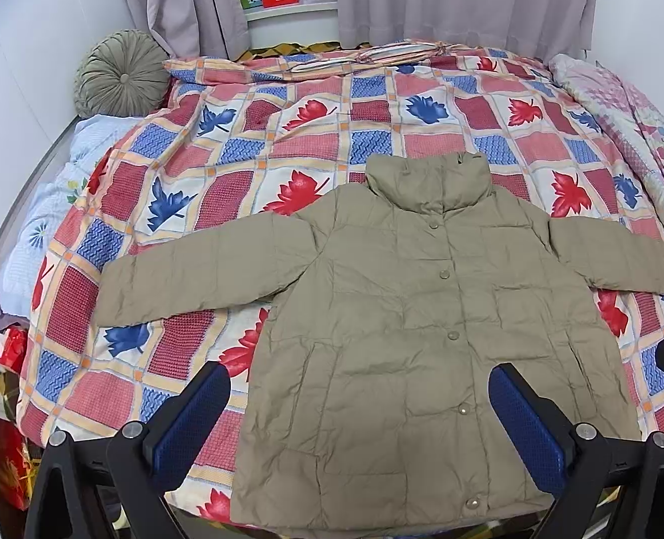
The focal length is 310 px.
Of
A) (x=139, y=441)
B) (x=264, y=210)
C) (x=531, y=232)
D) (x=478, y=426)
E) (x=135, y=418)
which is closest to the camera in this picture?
(x=139, y=441)

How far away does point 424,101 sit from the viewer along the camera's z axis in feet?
2.207

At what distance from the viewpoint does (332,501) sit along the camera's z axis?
0.279 m

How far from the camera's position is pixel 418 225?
0.510m

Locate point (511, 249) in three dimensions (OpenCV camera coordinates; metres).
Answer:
(0.298, -0.034, 0.453)

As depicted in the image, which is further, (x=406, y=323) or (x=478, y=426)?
(x=406, y=323)

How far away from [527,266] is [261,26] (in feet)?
4.167

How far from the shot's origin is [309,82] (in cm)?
76.2

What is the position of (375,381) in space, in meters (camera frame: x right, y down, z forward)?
(0.053, 0.141, 0.367)

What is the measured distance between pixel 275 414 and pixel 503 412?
0.330 meters

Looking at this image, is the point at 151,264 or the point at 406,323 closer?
the point at 406,323

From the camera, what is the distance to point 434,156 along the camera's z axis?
56.9 cm

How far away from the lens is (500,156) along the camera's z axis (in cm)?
59.6

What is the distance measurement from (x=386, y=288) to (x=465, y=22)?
1043 millimetres

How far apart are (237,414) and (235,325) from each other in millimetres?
139

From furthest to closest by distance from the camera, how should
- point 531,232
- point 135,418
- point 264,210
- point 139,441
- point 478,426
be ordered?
point 264,210 → point 531,232 → point 135,418 → point 478,426 → point 139,441

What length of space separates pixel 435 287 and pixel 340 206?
0.209 metres

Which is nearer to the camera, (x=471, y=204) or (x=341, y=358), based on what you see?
(x=341, y=358)

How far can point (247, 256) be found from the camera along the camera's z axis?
18.89 inches

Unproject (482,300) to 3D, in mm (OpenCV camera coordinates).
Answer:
(220, 45, 416)

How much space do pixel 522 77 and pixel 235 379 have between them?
1156 mm

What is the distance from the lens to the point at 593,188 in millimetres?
502

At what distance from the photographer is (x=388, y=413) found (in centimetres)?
34.0
